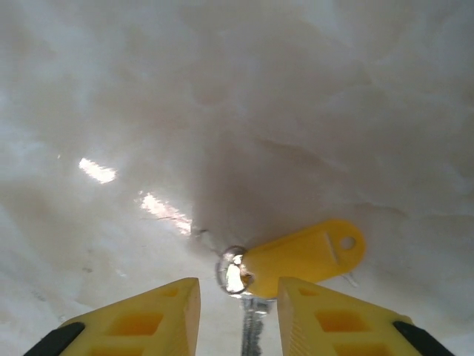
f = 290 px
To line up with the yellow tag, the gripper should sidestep right.
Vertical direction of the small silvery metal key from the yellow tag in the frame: down
